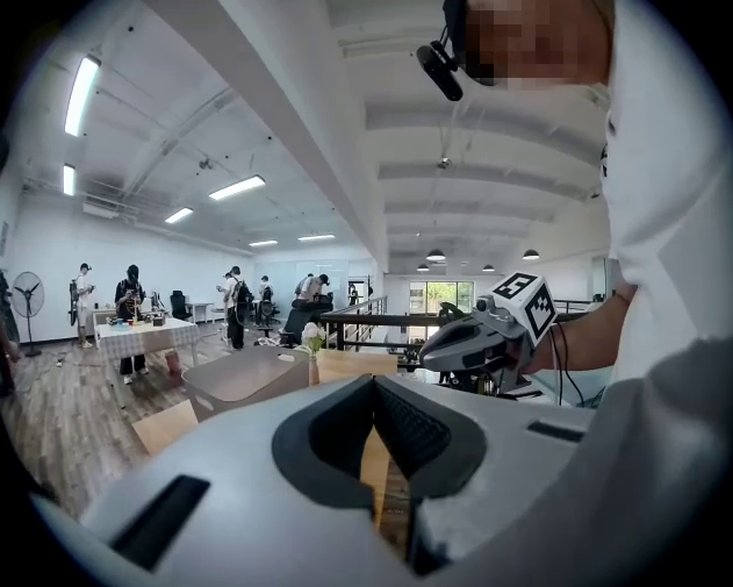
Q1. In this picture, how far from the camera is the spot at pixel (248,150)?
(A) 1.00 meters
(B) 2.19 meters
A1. B

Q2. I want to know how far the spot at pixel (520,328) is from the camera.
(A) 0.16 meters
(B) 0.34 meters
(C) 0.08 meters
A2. A

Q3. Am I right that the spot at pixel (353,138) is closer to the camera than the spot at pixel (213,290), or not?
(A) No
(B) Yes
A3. B

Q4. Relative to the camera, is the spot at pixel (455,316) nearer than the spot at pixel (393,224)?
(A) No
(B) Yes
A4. B

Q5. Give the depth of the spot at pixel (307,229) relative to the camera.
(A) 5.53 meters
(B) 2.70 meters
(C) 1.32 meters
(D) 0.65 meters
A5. A

